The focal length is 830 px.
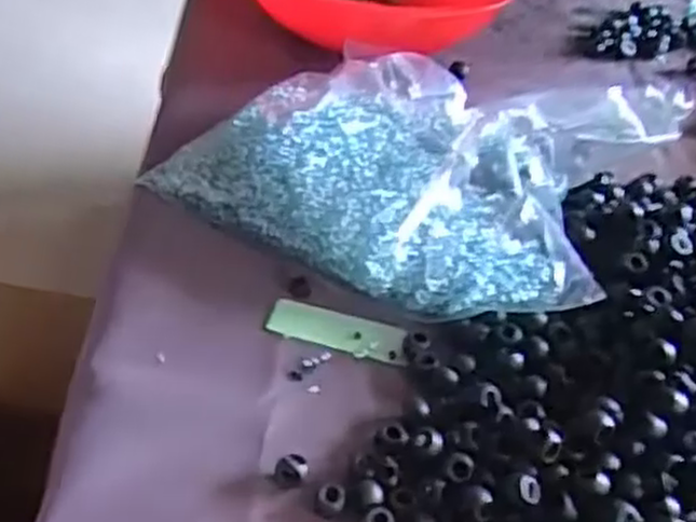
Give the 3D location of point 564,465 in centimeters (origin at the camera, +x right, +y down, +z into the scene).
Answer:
(9.8, 9.2, 37.1)

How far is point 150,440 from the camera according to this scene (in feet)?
1.28

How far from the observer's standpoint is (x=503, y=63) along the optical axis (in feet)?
2.25

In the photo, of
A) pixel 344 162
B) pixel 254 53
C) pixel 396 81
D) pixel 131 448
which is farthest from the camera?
pixel 254 53

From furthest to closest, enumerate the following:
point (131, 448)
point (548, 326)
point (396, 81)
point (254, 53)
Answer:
point (254, 53) → point (396, 81) → point (548, 326) → point (131, 448)

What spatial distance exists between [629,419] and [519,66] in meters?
0.38

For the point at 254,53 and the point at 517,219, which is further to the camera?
the point at 254,53

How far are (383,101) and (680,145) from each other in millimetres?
223

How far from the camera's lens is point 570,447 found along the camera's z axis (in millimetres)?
373

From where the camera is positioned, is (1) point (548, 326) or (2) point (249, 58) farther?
(2) point (249, 58)

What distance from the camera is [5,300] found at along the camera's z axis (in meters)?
0.73

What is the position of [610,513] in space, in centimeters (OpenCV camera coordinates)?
(11.3, 10.9, 35.4)

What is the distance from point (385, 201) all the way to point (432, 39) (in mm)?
170

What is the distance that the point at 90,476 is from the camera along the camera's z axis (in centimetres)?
37.2

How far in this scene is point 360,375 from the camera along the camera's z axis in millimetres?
436

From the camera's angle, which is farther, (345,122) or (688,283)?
(345,122)

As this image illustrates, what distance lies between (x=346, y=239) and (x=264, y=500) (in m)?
0.15

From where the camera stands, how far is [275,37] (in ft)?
2.17

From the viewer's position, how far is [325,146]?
49.8 cm

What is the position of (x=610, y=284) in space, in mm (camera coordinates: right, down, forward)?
(145, 13, 454)

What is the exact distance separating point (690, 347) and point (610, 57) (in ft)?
1.16

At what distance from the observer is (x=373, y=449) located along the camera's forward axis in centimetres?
39.4

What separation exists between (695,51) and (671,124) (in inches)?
8.97
